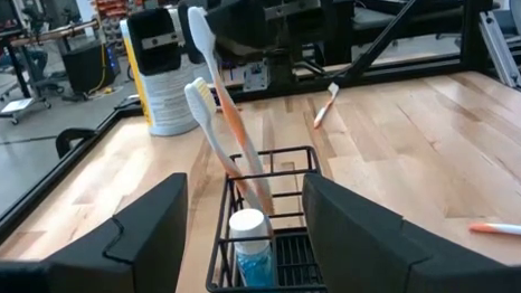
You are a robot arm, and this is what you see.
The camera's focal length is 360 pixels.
forward distance from the gripper tips along the approach axis to the white cap: 10.8 centimetres
shift to point the fingers at the white cap: 1.3 centimetres to the right; 8.8 centimetres down
